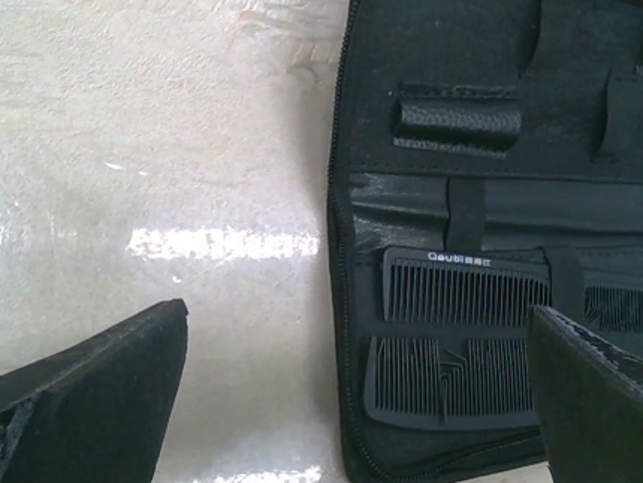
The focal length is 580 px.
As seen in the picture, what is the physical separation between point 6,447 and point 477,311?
18.2cm

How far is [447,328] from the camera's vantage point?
0.226 m

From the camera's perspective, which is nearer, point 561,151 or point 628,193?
point 561,151

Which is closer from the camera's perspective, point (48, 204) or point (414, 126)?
point (48, 204)

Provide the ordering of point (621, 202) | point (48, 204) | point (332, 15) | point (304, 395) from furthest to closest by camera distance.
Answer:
point (621, 202) > point (332, 15) > point (304, 395) > point (48, 204)

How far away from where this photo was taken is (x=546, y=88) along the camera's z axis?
23.2cm

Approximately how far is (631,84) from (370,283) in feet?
0.495

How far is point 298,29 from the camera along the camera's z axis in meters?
0.229

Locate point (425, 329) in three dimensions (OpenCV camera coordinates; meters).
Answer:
(0.040, 0.034, 0.222)

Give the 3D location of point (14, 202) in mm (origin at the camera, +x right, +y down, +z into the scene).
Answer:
(-94, -12, 189)

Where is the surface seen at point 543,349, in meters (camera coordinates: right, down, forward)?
(0.050, 0.024, 0.127)

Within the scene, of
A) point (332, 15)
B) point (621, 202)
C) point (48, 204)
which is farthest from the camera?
point (621, 202)

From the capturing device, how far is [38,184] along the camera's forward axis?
0.629 feet

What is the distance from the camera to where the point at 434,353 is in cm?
22.1

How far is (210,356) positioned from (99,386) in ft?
0.320

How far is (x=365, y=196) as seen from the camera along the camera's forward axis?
22.1 cm

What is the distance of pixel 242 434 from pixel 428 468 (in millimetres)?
70

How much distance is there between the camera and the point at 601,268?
258mm

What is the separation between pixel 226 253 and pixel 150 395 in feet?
0.277

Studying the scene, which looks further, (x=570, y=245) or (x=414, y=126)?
(x=570, y=245)

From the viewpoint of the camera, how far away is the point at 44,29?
0.198 metres

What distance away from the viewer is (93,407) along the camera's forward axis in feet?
0.345

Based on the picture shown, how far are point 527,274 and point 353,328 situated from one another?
0.083 metres
